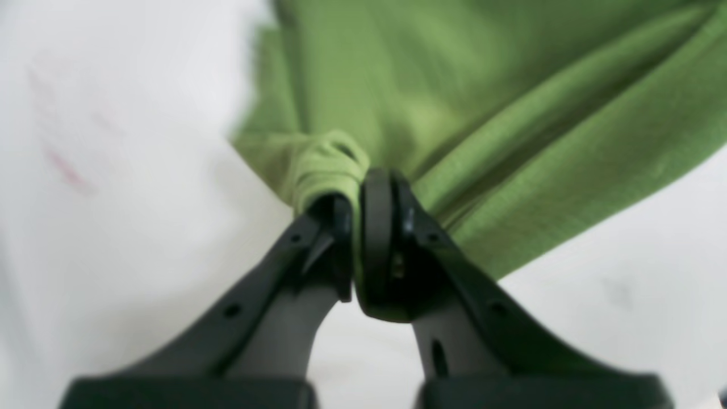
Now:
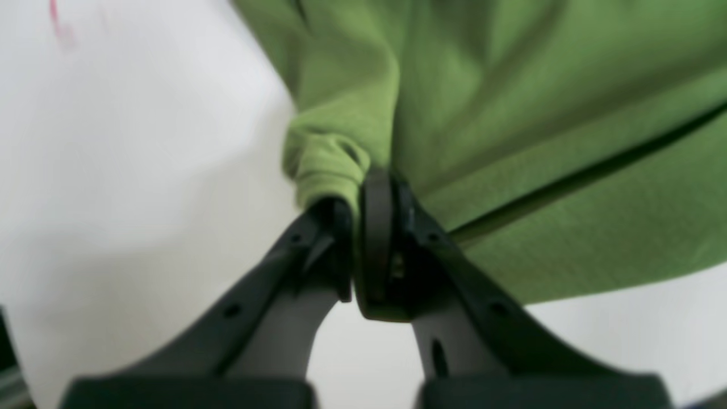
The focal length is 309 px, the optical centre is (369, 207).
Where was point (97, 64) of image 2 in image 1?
[108, 203]
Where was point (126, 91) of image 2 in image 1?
[136, 220]
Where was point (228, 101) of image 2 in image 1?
[218, 209]
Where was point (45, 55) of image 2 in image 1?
[66, 205]
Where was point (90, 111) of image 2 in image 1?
[110, 244]
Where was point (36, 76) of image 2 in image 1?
[62, 224]
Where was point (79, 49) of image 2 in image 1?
[91, 194]
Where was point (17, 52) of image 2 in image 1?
[44, 207]
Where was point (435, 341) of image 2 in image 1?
on the gripper
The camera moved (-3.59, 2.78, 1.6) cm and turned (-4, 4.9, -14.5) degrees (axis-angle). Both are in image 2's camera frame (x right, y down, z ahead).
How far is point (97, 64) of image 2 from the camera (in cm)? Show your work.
Same point in image 1: (108, 203)
Lens distortion: small
Without the rotation = (108, 203) rotated by (4, -4.9, 14.5) degrees = (69, 105)
Parallax in y = 105 − 64 = 41 px
Pixels from centre = 105 − 207 = -102 px
Depth = (focal length × move down − pixels from centre × move ahead) / parallax = (309 × 2.78 − (-102) × 1.6) / 41 = (859.02 − (-163.2)) / 41 = 1022.22 / 41 = 24.9 cm
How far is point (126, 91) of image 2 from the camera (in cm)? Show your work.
Same point in image 1: (136, 220)
Lens distortion: small
Without the rotation = (136, 220) rotated by (4, -4.9, 14.5) degrees = (98, 132)
Parallax in y = 132 − 91 = 41 px
Pixels from centre = 132 − 207 = -75 px
Depth = (focal length × move down − pixels from centre × move ahead) / parallax = (309 × 2.78 − (-75) × 1.6) / 41 = (859.02 − (-120)) / 41 = 979.02 / 41 = 23.9 cm
